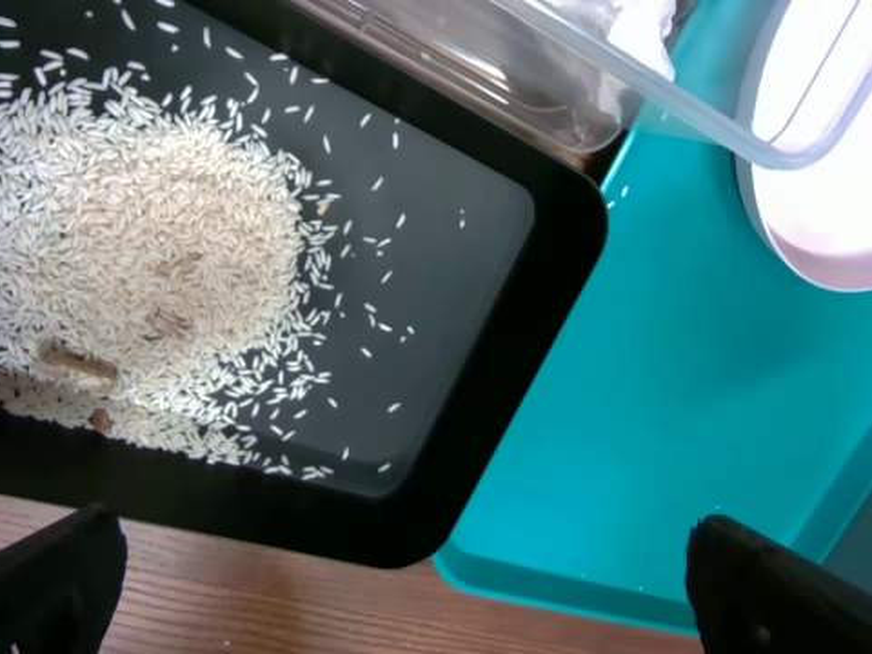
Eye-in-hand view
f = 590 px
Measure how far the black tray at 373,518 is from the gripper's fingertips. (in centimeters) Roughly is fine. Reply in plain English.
Straight-line range from the fingertips to the black tray at 373,518: 20 centimetres.
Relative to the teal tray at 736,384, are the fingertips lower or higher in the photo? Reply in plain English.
In the photo, the fingertips appear lower than the teal tray at 736,384.
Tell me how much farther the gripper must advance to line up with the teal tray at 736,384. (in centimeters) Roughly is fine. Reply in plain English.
Ignoring sideways offset, the teal tray at 736,384 is ahead of the fingertips along the gripper's pointing direction by 22 centimetres.
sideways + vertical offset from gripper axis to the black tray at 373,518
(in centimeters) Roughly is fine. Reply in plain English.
To center the black tray at 373,518 on the tool axis, the gripper moves 2 centimetres left and 14 centimetres down.
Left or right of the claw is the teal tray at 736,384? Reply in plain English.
To center on the teal tray at 736,384, the arm must translate right.
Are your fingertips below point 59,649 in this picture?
No.
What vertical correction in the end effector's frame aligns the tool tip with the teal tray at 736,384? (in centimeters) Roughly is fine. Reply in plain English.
The up/down offset of the teal tray at 736,384 from the tool axis, in the gripper's own frame, is 11 centimetres down.
